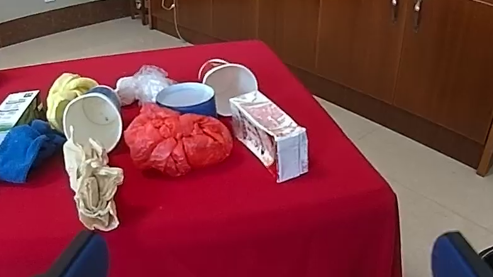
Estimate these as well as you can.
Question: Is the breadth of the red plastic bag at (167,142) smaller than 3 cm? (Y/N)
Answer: N

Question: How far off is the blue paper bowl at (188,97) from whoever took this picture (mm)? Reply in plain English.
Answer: From the viewpoint of this photo, the blue paper bowl at (188,97) is 433 mm away.

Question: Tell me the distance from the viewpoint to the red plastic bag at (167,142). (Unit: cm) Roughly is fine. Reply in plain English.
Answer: Along the camera's viewing axis, the red plastic bag at (167,142) is 37 cm out.

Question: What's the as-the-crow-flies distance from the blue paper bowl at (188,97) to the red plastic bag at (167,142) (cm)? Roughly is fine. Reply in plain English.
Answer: From the blue paper bowl at (188,97) to the red plastic bag at (167,142) it is 8 cm.

